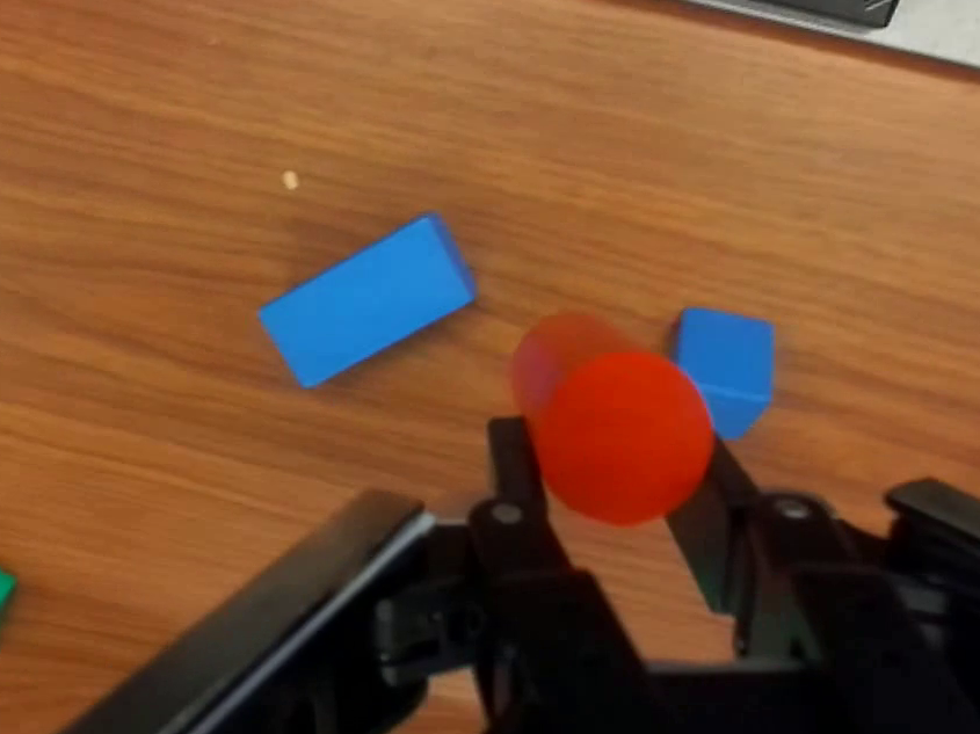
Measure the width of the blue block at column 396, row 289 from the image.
The blue block at column 396, row 289: about 2.9 cm.
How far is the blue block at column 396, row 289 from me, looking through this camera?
Looks like 25.7 cm.
